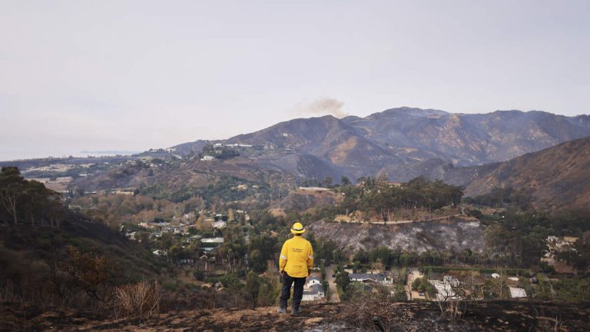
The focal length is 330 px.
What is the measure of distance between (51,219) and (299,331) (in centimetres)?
3939

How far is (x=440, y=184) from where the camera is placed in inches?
2621

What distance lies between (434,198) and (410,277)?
26.3 metres

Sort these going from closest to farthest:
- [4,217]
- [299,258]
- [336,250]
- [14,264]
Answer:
[299,258] < [14,264] < [4,217] < [336,250]

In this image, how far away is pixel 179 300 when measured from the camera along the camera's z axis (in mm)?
17156

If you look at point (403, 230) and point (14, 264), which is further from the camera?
point (403, 230)

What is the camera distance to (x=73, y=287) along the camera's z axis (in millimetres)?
15617

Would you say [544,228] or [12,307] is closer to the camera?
[12,307]

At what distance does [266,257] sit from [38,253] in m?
26.1

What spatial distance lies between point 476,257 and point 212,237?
4313cm

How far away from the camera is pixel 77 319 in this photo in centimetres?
766

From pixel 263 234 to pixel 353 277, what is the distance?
17.9 m

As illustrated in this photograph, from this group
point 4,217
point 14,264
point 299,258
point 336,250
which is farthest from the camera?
point 336,250

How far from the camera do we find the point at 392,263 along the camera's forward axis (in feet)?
150

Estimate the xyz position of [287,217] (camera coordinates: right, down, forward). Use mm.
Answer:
(-1582, 11239, 71750)

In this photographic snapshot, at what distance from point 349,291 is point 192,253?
24.6 metres

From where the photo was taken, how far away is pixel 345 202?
71.4 m

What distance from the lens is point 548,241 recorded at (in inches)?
1876

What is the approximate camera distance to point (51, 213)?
34906mm

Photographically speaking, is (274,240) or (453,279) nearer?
(453,279)

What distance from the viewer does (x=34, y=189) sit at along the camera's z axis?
108 ft

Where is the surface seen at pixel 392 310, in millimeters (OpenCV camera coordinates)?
(2099, 3087, 7094)

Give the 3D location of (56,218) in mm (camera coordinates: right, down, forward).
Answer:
(-25783, 5688, 35781)
